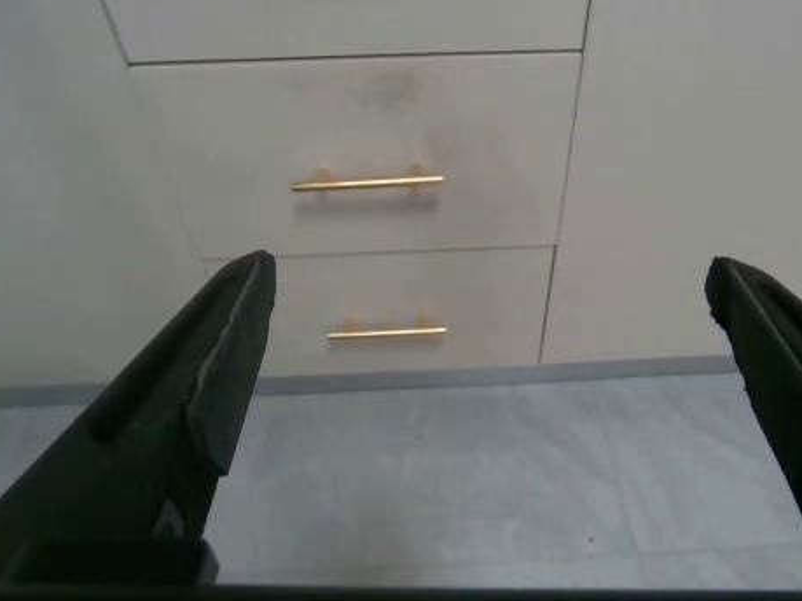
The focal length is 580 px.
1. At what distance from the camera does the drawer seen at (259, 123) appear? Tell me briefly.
Looking through the camera, the drawer seen at (259, 123) is about 0.542m away.
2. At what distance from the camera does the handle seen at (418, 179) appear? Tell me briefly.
Looking through the camera, the handle seen at (418, 179) is about 0.578m away.
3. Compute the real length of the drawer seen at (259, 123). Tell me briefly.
A ruler laid along the drawer seen at (259, 123) would read about 0.394m.
